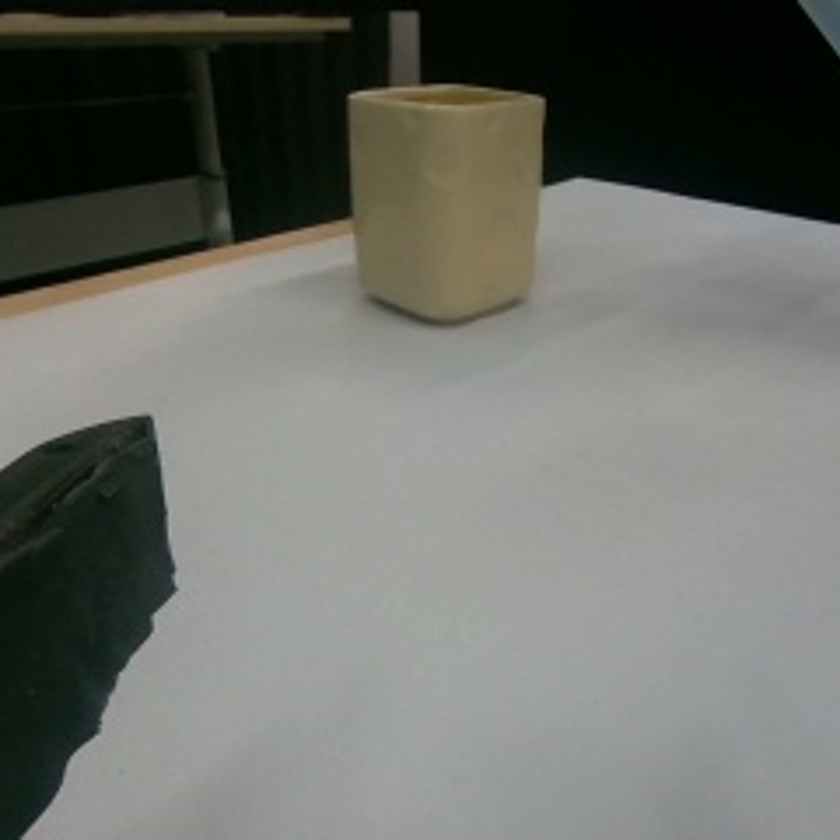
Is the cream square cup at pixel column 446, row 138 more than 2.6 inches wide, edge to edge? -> yes
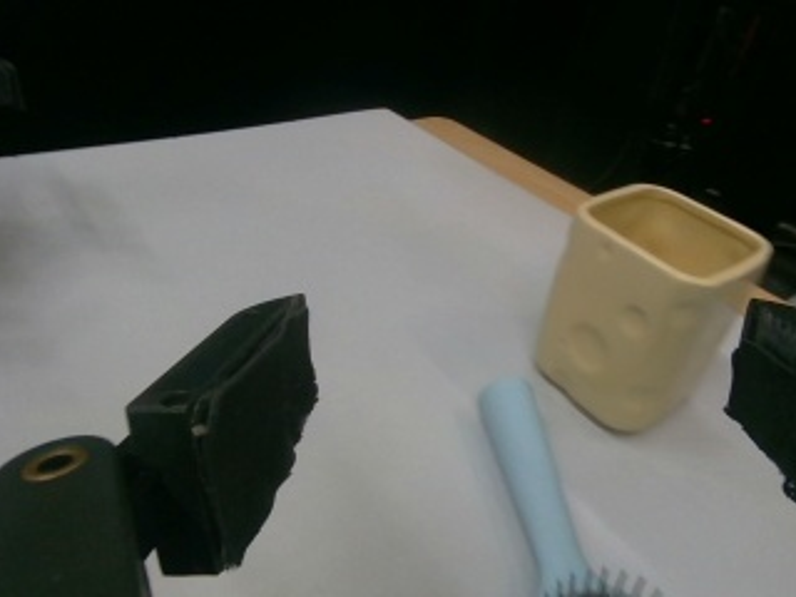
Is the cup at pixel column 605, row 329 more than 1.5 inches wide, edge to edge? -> yes
